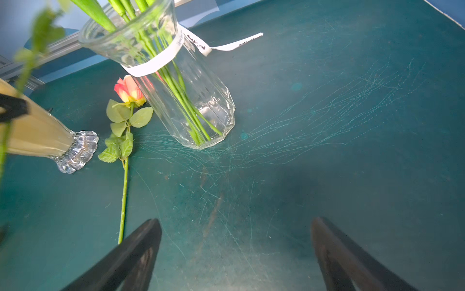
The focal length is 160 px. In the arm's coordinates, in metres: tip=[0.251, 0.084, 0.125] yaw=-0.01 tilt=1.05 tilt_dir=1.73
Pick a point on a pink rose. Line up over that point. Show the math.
Pink rose: at (129, 89)
Spot straight below the gripper: (262, 240)
Gap right in the image: about -0.255 m
Gap up in the image: about 0.260 m
Image right, in the arm's axes = (cos(yaw), sin(yaw)) = (cos(-0.01), sin(-0.01)) = (1.000, -0.010)
Image up, in the arm's axes = (-sin(yaw), cos(yaw)) = (0.010, 1.000)
Move = gap right * image right + gap up * image up = -0.255 * (1.000, -0.010) + 0.260 * (0.010, 1.000) = (-0.252, 0.263) m
Target = tip + move = (0.251, 0.084) + (-0.252, 0.263) = (-0.001, 0.347) m
Length of the move = sqrt((-0.252)^2 + 0.263^2) = 0.364 m
Lined up before moving (within 0.02 m)? 0.364 >= 0.02, so no
